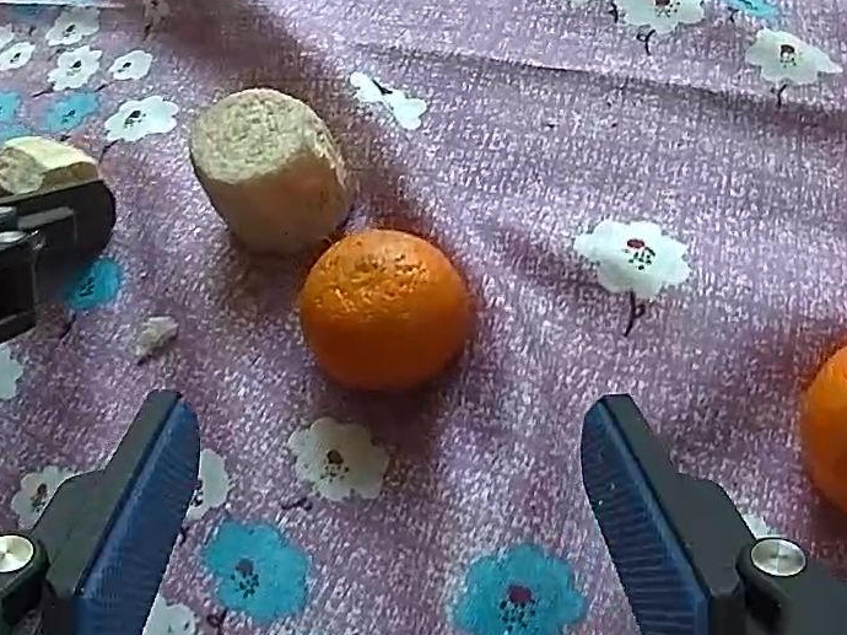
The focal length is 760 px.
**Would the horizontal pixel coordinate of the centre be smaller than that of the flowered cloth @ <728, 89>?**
yes

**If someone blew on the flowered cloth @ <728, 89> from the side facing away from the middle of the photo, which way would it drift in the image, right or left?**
left

